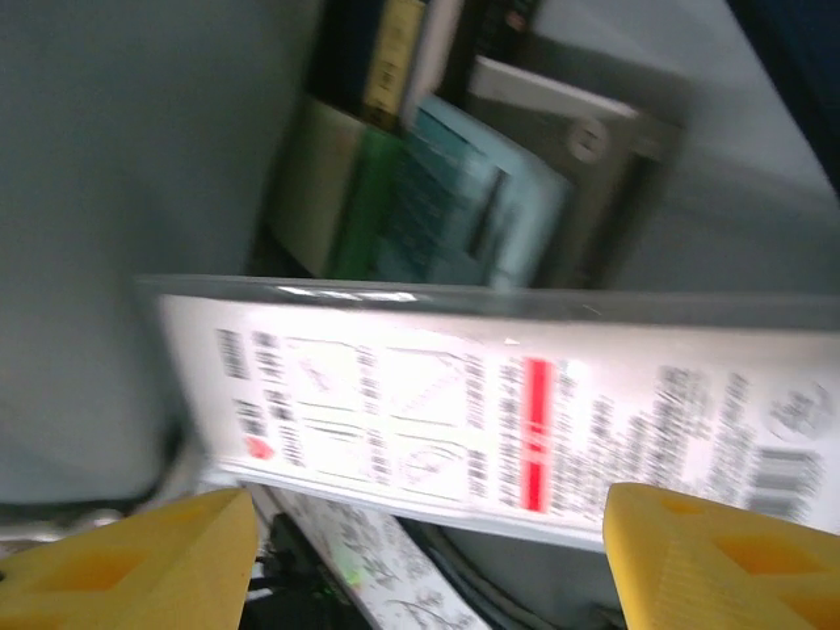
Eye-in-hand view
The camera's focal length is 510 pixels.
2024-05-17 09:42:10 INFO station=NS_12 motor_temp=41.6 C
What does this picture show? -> It shows a yellow two-fingered gripper near a white printed panel, with a row of book-like items behind it.
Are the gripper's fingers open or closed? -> Open
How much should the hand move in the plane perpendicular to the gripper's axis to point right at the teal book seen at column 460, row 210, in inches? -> 0.5 inches right and 1.0 inches up
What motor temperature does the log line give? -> 41.6 C
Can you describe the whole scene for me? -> Two yellow gripper fingers reach in from the bottom corners, in front of a white panel printed with text, small diagrams and a red stripe. Behind the panel, a group of books or similar items stands together on a grey surface. The picture is blurry and tilted, with some dark clutter and a patterned white strip near the bottom.
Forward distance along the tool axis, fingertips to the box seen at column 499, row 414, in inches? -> 1.9 inches
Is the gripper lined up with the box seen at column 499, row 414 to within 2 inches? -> yes
